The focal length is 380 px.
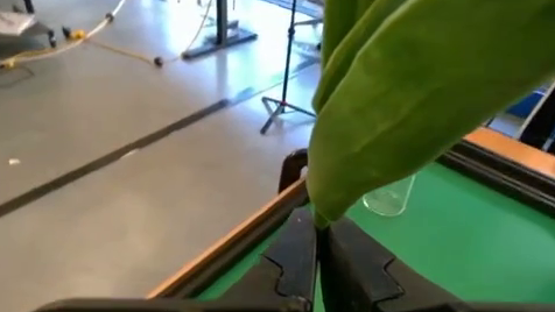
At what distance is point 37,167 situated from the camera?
1746 mm

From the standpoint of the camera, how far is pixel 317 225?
9.2cm

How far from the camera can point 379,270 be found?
67 mm

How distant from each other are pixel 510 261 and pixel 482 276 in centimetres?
5.1

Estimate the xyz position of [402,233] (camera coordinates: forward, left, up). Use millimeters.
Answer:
(459, -154, -95)

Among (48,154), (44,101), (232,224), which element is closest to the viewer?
(232,224)

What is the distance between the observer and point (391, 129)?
0.07 meters

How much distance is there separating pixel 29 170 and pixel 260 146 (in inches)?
43.26

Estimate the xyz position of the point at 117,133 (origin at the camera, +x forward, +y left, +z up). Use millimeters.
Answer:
(2010, 849, 120)

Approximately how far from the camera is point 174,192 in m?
1.70

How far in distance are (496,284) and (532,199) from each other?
0.17m

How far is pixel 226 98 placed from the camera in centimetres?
242.1

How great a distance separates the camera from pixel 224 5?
9.558ft

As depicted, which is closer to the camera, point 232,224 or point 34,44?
point 232,224

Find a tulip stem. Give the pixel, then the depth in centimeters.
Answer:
(417, 76), 6.6 centimeters

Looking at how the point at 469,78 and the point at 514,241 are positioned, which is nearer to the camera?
the point at 469,78

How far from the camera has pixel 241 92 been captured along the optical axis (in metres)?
2.50

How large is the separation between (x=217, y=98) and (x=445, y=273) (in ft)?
6.99
